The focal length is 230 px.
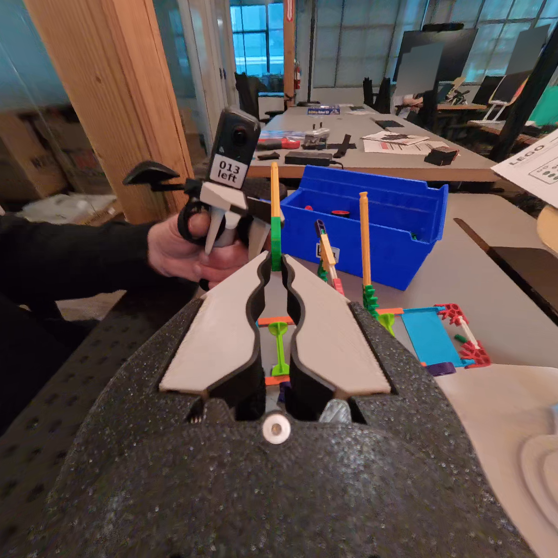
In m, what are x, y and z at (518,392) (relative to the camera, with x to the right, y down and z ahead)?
(0.247, 0.117, 0.241)

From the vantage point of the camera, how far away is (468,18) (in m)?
4.616

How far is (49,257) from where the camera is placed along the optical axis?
1.011 feet

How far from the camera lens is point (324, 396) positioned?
0.226ft

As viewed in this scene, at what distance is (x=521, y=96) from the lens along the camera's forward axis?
703 millimetres

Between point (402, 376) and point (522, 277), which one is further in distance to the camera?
point (522, 277)

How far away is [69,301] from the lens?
4.357ft

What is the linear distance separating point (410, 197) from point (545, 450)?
39.5 centimetres

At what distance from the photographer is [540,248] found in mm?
440

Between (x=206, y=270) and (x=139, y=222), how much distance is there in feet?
1.911

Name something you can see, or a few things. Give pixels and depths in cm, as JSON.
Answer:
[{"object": "blue panel", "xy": [428, 338], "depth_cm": 21.8}, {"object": "wooden post", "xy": [114, 105], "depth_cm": 52.2}, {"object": "upright yellow-orange rod", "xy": [364, 238], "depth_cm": 18.9}, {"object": "green connector", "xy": [275, 238], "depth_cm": 14.1}]

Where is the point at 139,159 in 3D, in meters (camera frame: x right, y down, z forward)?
(-0.353, -0.301, 0.590)

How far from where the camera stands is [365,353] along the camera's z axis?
73 millimetres

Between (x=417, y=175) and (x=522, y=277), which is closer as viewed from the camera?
(x=522, y=277)

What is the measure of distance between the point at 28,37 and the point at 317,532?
2679 mm

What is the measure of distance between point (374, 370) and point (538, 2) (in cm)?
822.0

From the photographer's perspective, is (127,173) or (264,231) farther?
(127,173)

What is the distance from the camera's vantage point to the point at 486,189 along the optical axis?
67.6 centimetres
